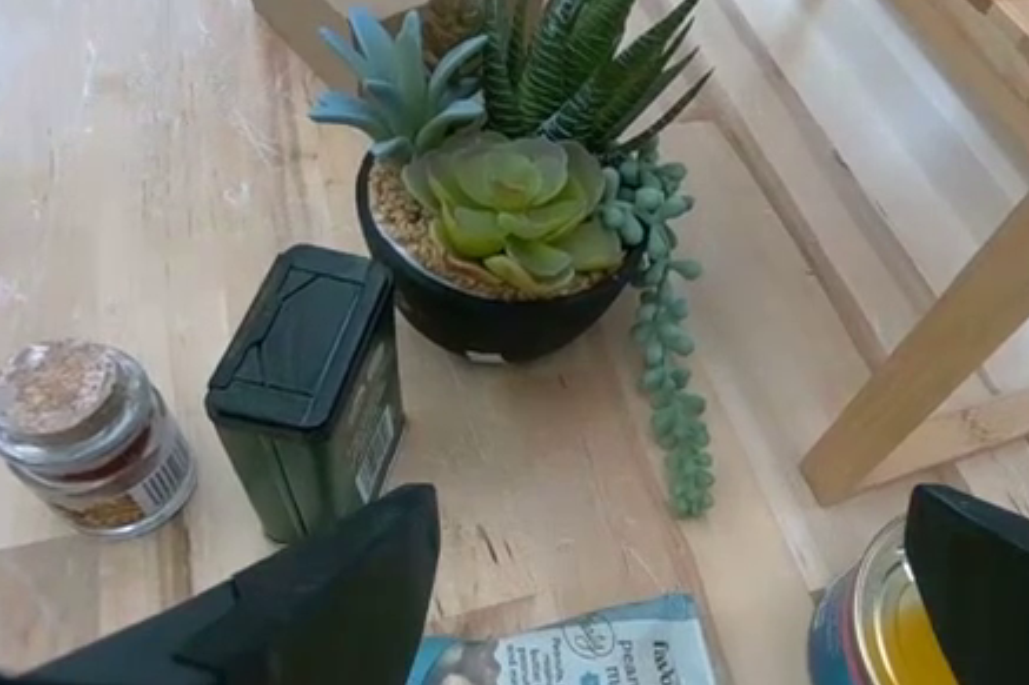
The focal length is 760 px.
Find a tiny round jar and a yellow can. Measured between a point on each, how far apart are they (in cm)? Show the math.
Tiny round jar: pixel (83, 434), depth: about 20.2 cm
Yellow can: pixel (910, 679), depth: about 22.1 cm
Offset across the image: about 23.9 cm
Depth offset = 22.1 - 20.2 = 1.9 cm
Total distance = sqrt(offset across the image^2 + depth offset^2) = sqrt(23.9^2 + 1.9^2) = 24.0 cm
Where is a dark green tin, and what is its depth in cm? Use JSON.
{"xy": [307, 387], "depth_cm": 18.8}
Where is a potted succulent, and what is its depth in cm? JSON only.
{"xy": [507, 175], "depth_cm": 24.3}
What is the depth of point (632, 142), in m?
0.272
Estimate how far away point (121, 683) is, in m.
0.055
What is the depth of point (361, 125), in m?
0.242
